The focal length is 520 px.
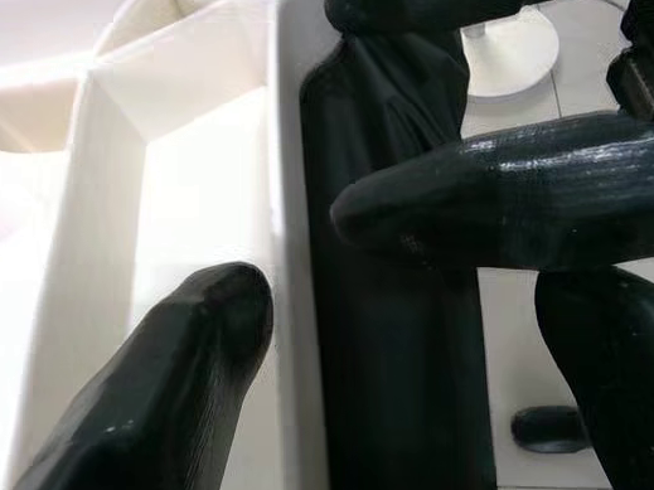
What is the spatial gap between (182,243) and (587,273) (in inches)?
4.59

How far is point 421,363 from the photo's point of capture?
0.118 meters

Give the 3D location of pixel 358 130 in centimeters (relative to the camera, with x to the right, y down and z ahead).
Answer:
(0.9, -3.3, 14.8)

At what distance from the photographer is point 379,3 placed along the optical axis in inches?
5.00

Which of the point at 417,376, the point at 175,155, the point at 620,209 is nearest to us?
the point at 620,209

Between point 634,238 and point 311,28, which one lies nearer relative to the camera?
point 634,238

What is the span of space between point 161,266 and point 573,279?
119 mm

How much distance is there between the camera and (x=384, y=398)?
0.116 meters

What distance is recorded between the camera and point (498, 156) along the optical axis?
0.226 ft

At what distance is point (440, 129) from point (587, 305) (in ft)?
0.282

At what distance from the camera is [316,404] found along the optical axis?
11.4 cm

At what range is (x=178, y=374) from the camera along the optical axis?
0.210 ft

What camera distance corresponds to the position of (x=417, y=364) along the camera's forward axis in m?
0.118

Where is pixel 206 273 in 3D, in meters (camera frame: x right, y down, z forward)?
(-0.021, 0.005, 0.093)

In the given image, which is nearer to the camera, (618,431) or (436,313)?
(618,431)

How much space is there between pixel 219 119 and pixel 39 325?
9.1 cm

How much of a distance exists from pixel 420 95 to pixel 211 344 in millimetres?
108

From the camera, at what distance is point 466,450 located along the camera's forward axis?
0.114m

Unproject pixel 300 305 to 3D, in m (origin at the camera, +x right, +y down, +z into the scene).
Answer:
(-0.006, 0.013, 0.115)

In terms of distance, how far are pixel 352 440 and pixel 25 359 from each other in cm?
7.2

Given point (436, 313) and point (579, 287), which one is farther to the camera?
point (436, 313)

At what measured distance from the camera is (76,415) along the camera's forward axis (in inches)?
2.45

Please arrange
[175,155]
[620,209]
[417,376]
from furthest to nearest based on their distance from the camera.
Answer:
[175,155], [417,376], [620,209]
